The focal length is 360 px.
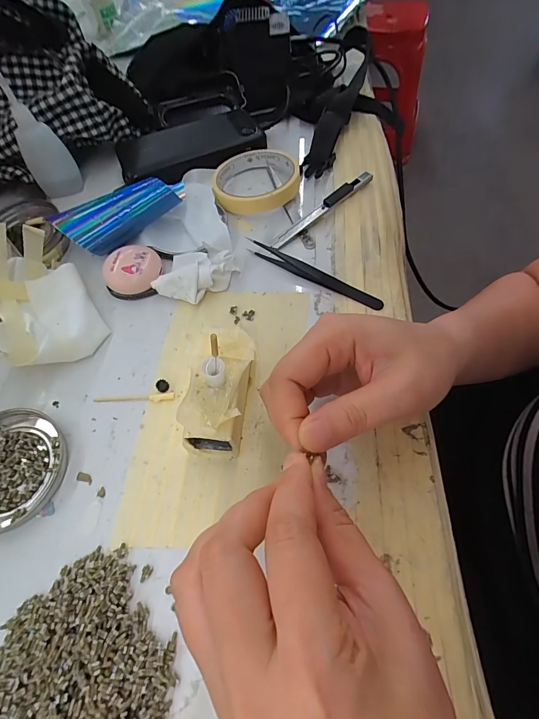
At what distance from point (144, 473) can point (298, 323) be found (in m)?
0.158

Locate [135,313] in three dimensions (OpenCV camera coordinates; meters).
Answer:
(-0.113, -0.039, 0.304)

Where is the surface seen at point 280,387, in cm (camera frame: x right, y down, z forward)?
(0.5, 1.3, 17.6)

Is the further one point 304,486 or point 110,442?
point 110,442

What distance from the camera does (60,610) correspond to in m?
0.195

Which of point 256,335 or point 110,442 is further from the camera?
point 256,335

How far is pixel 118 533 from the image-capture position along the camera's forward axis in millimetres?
218

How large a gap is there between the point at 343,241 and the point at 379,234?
34mm

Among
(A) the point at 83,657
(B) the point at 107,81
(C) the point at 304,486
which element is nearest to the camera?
(C) the point at 304,486

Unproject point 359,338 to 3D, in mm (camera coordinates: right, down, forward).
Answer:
(46, -11, 183)

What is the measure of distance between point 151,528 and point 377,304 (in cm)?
23.0

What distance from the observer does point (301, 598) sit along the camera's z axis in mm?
108

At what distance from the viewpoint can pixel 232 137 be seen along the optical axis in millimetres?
384

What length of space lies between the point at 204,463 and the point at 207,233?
8.36 inches

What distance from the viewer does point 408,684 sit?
0.366 feet

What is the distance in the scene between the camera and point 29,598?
0.203m

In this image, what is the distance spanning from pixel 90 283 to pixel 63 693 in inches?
10.97

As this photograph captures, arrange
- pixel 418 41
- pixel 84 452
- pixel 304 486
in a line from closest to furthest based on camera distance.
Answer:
pixel 304 486
pixel 84 452
pixel 418 41

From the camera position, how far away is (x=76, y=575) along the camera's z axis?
20.5cm

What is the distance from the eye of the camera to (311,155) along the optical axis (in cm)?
38.3

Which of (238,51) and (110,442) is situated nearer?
(110,442)

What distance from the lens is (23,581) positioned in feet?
0.684
